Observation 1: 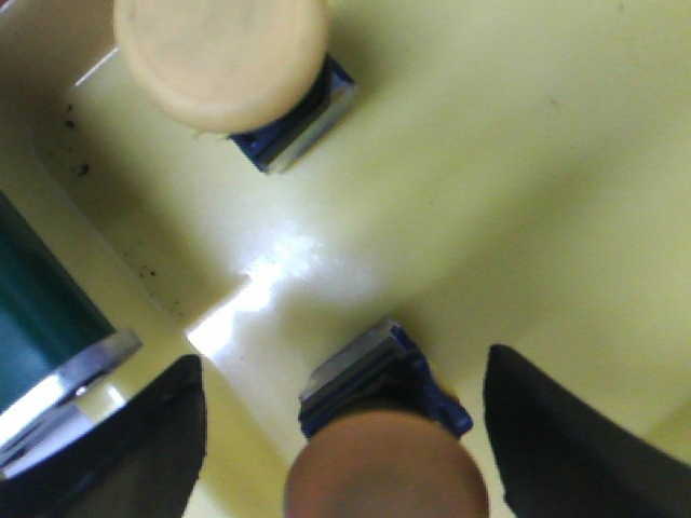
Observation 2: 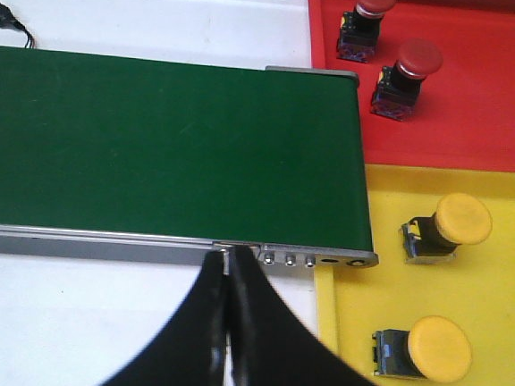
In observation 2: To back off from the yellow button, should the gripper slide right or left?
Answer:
Left
